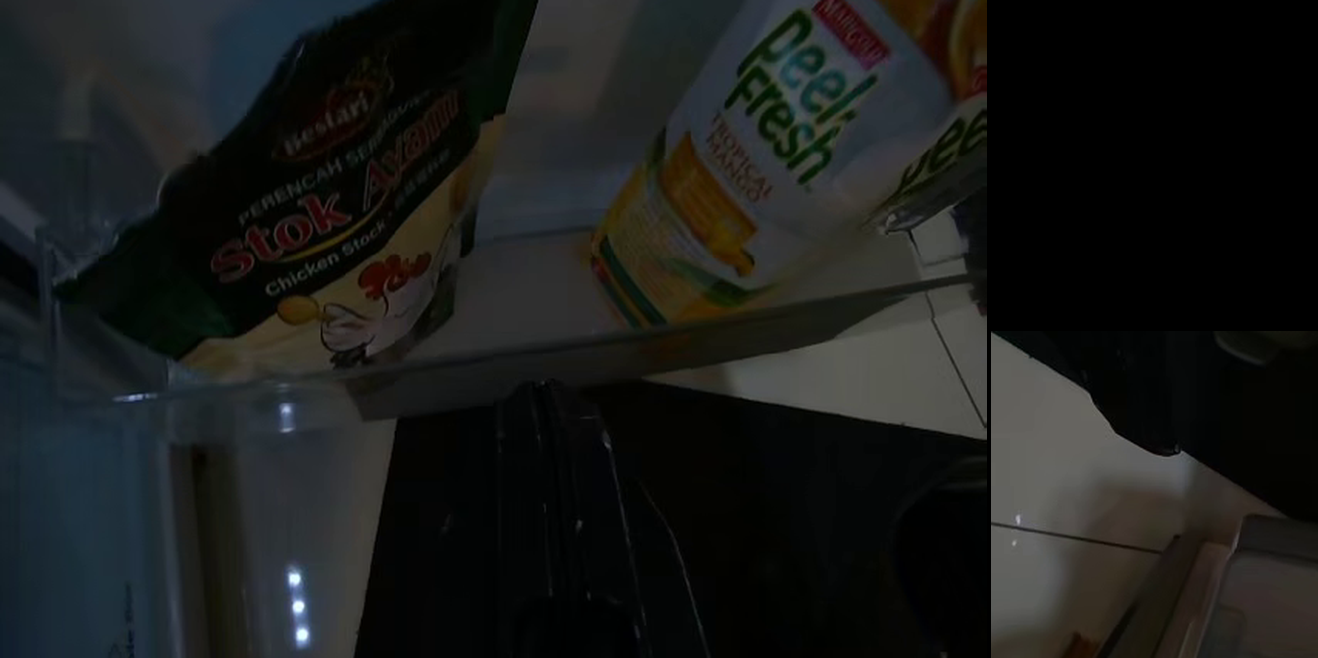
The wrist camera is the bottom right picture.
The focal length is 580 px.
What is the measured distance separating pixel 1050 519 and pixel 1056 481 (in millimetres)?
45

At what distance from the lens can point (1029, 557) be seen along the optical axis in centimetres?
68.4

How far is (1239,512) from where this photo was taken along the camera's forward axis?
0.633 meters

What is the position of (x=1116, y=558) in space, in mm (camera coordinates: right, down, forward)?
(-42, 73, 666)

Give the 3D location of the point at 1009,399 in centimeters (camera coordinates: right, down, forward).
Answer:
(-15.2, -10.1, 65.7)

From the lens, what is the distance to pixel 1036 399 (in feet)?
2.140

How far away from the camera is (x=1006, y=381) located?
654 millimetres

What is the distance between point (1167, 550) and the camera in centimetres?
55.4

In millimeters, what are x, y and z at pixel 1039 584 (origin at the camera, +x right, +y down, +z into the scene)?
(-129, 104, 688)

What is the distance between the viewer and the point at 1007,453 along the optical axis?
0.668 metres

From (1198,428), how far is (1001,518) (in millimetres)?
243

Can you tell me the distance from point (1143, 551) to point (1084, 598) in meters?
0.090

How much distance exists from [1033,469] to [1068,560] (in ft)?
0.356

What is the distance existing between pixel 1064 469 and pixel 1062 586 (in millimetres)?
135

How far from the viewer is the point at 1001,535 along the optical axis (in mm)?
685

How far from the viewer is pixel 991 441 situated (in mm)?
668

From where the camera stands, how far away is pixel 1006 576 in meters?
0.693
